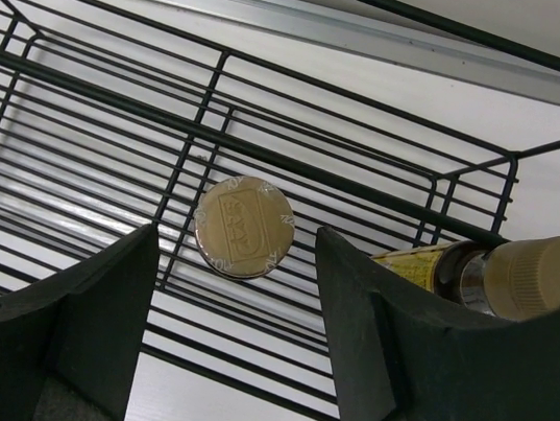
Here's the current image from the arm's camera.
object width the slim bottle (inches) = 1.1
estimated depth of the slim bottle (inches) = 4.4
